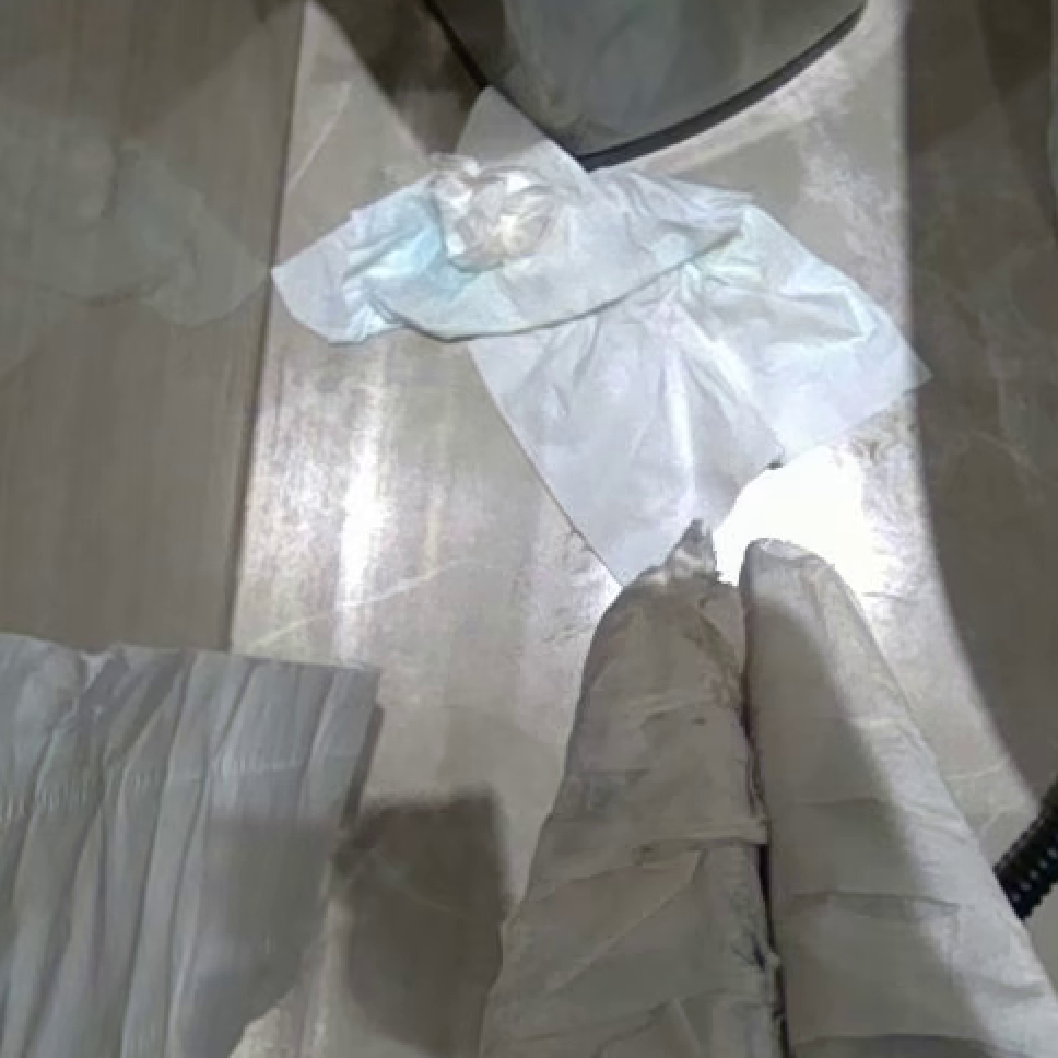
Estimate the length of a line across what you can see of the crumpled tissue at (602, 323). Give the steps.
Actual size ~ 20.3 cm
Edges: (420, 177), (774, 462)
Size in the image = sqrt((774 - 420)**2 + (462 - 177)**2) = 454 px
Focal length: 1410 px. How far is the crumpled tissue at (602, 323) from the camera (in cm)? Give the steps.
Depth = focal length * actual size / size in the image = 1410 * 20.3 / 454 = 63.0 cm
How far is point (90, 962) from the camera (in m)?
0.244
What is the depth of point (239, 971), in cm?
34.8
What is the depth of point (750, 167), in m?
0.644
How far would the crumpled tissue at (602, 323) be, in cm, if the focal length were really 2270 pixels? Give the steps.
Depth = focal length * actual size / size in the image = 2270 * 20.3 / 454 = 101.5 cm
